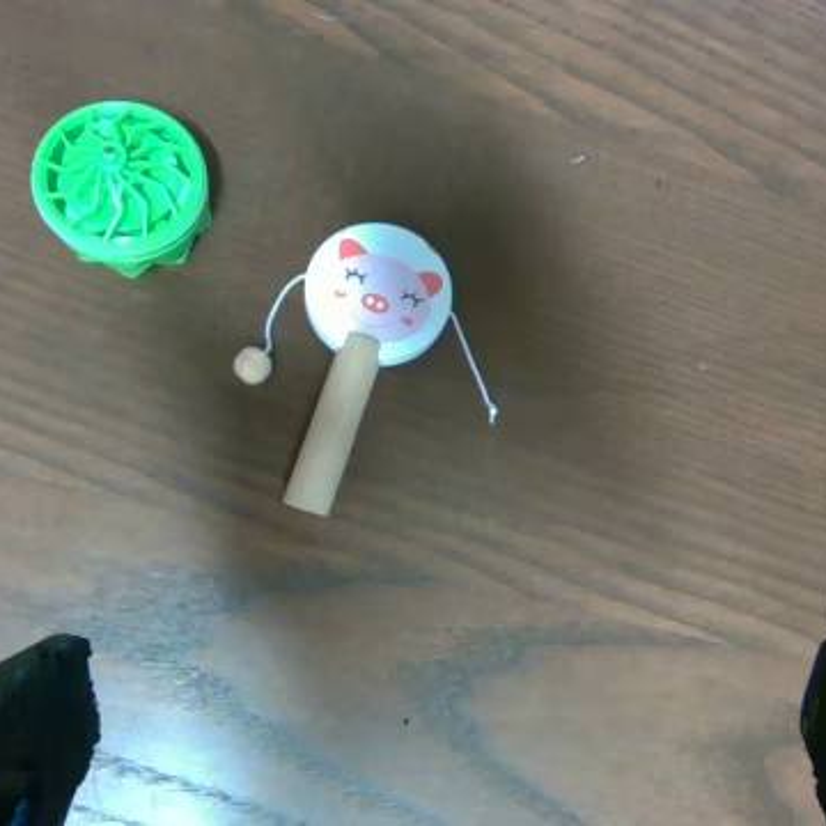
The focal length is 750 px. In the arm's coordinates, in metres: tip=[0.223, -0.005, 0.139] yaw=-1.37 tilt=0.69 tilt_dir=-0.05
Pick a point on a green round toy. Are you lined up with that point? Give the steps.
Green round toy: pixel (120, 173)
Going straight down, the gripper lands at: (341, 614)
Offset right in the image ≈ -0.074 m
Offset up in the image ≈ 0.130 m
Image right, in the arm's axes = (cos(yaw), sin(yaw)) = (cos(-1.37), sin(-1.37)) = (0.199, -0.980)
Image up, in the arm's axes = (-sin(yaw), cos(yaw)) = (0.980, 0.199)
Move = offset right * image right + offset up * image up = -0.074 * (0.199, -0.980) + 0.130 * (0.980, 0.199) = (0.113, 0.098) m
Target = tip + move = (0.223, -0.005) + (0.113, 0.098) = (0.336, 0.093) m
Distance to move = sqrt(0.113^2 + 0.098^2) = 0.150 m
Lined up (within 0.02 m)? 0.150 >= 0.02, so no
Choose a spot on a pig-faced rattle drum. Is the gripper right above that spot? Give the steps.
Pig-faced rattle drum: pixel (379, 290)
Going straight down, the gripper lands at: (341, 614)
Offset right in the image ≈ 0.008 m
Offset up in the image ≈ 0.105 m
Image right, in the arm's axes = (cos(yaw), sin(yaw)) = (cos(-1.37), sin(-1.37)) = (0.199, -0.980)
Image up, in the arm's axes = (-sin(yaw), cos(yaw)) = (0.980, 0.199)
Move = offset right * image right + offset up * image up = 0.008 * (0.199, -0.980) + 0.105 * (0.980, 0.199) = (0.104, 0.013) m
Target = tip + move = (0.223, -0.005) + (0.104, 0.013) = (0.327, 0.008) m
Distance to move = sqrt(0.104^2 + 0.013^2) = 0.105 m
Lined up (within 0.02 m)? 0.105 >= 0.02, so no
